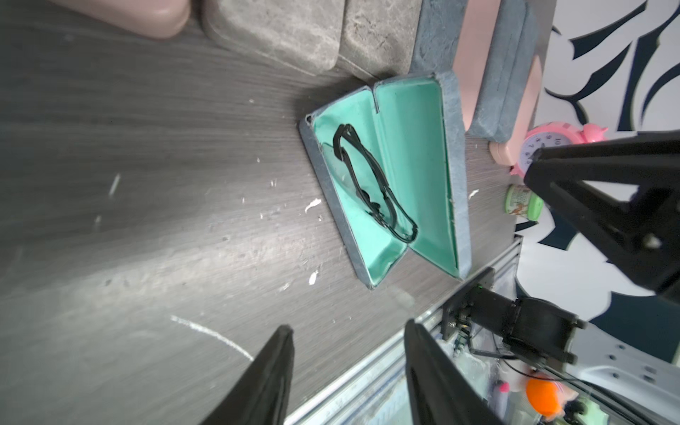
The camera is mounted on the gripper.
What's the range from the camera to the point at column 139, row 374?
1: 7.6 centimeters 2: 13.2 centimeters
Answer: 2
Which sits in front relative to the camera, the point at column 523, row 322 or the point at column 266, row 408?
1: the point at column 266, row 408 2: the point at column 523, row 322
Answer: 1
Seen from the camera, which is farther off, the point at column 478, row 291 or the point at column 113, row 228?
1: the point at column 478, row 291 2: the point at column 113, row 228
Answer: 1
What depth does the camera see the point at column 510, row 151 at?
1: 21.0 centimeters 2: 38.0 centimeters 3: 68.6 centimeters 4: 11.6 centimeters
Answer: 2
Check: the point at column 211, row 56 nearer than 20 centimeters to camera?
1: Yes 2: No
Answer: 1
